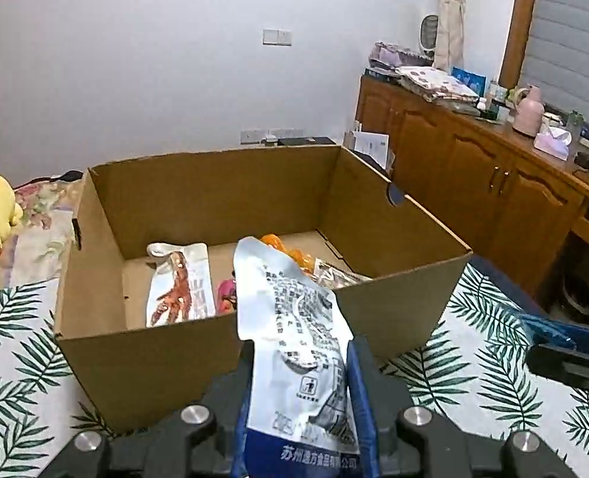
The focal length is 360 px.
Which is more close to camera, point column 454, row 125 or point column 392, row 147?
point column 454, row 125
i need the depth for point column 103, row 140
1.73 metres
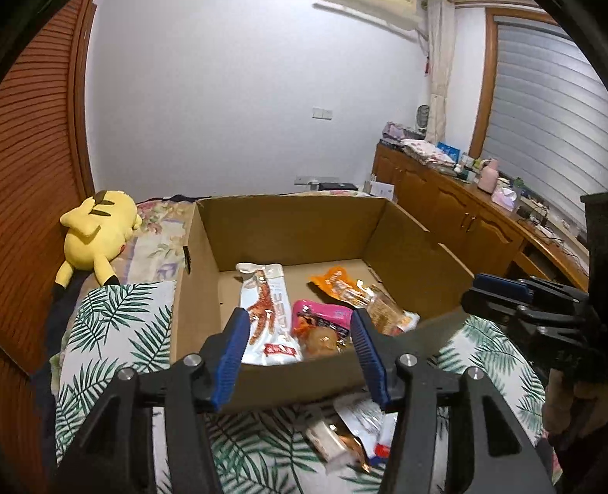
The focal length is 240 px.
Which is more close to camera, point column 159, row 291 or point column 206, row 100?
point column 159, row 291
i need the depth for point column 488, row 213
1.09 metres
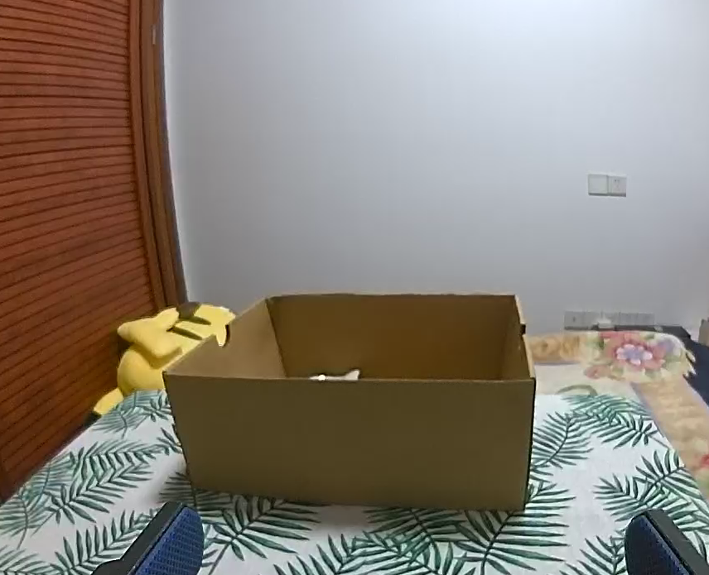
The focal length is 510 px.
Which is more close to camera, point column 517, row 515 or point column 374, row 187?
point column 517, row 515
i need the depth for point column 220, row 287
2.46 metres
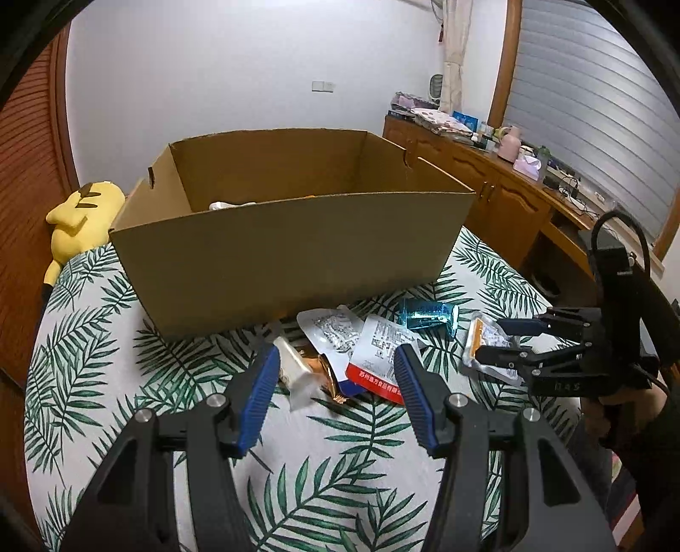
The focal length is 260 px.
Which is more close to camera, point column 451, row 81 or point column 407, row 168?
point column 407, row 168
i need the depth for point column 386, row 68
1.58 metres
